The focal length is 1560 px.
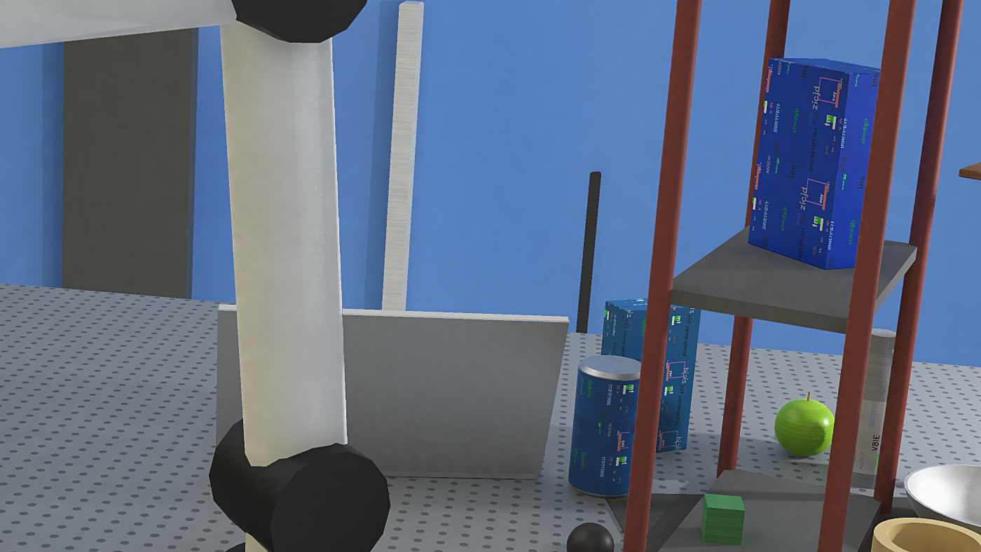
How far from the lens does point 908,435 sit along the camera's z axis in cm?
170.1

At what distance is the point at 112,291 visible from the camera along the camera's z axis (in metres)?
3.258

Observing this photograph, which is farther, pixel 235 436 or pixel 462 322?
pixel 462 322

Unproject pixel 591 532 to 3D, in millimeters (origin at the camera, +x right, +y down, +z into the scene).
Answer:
(83, 211, 1285)

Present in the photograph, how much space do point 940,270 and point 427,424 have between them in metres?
3.272

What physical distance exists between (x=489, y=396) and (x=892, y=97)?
0.495m

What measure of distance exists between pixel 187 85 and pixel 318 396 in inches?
84.29

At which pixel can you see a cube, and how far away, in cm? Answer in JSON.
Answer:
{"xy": [722, 519], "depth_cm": 133.6}

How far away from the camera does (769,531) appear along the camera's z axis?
137.5 cm

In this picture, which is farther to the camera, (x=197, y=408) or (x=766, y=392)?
(x=766, y=392)

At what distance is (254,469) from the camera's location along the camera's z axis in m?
1.133

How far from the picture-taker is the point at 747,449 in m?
1.620

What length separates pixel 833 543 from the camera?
3.822ft

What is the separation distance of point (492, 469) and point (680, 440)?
0.747ft

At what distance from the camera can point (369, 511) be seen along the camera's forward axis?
3.752ft

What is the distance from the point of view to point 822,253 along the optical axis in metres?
1.286

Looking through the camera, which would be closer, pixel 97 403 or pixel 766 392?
pixel 97 403

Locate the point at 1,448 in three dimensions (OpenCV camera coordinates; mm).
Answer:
(-460, 163, 1472)

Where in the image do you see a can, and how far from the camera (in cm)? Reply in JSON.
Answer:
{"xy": [604, 426], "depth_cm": 143.3}
